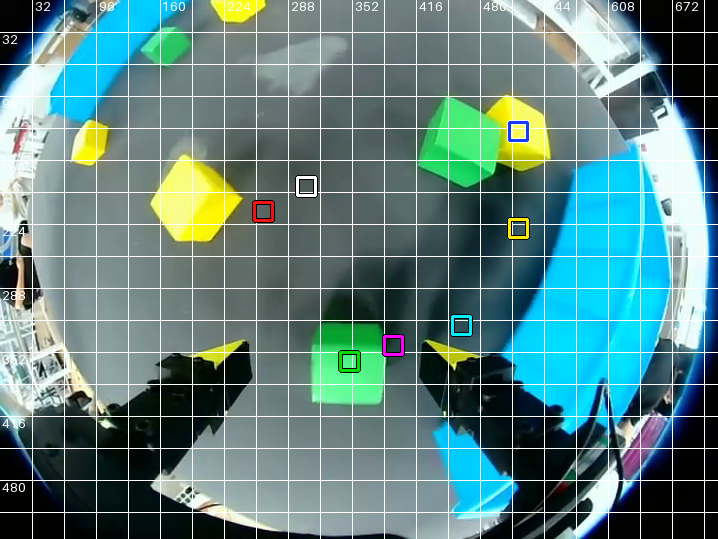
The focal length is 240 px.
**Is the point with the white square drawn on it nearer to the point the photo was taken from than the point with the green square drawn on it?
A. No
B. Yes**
A. No

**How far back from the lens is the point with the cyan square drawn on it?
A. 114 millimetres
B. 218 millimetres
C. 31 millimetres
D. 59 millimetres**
A. 114 millimetres

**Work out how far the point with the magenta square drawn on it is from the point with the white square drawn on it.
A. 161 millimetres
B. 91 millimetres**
B. 91 millimetres

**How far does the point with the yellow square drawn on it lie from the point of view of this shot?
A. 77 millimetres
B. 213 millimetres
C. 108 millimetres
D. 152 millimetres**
C. 108 millimetres

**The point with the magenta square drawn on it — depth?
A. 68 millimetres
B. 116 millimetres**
B. 116 millimetres

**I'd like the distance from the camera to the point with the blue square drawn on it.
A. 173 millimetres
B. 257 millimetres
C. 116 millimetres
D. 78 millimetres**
D. 78 millimetres

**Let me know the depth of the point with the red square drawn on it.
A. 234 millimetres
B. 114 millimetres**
B. 114 millimetres

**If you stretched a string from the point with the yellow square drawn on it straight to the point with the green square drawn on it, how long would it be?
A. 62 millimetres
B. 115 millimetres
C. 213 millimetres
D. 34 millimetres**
B. 115 millimetres

